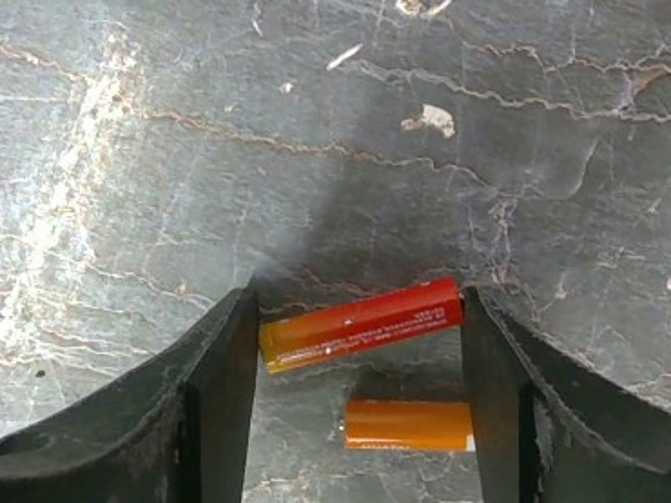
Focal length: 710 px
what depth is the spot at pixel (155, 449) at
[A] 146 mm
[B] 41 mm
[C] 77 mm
[C]
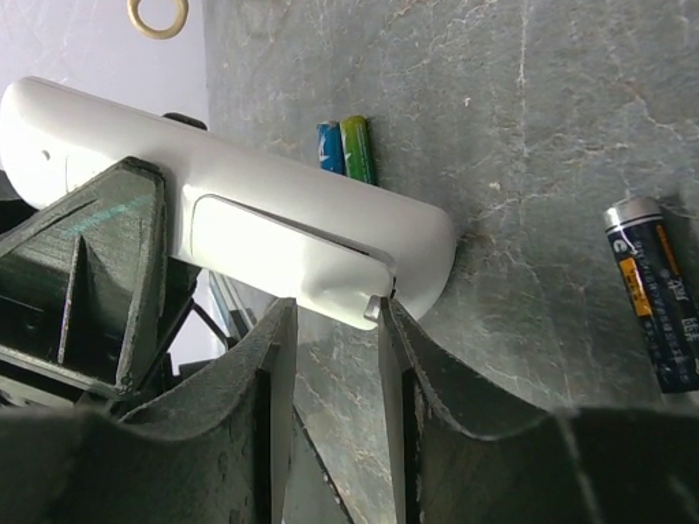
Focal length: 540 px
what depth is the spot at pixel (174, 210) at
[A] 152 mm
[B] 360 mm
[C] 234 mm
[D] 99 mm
[A]
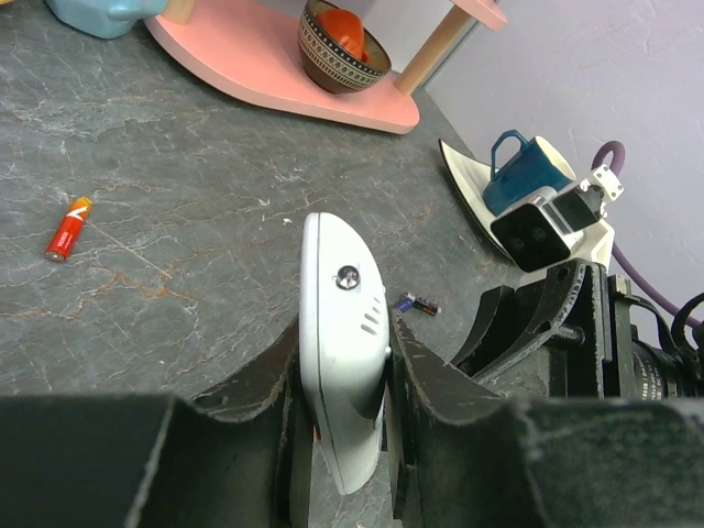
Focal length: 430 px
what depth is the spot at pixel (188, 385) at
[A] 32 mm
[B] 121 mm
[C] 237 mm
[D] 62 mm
[C]
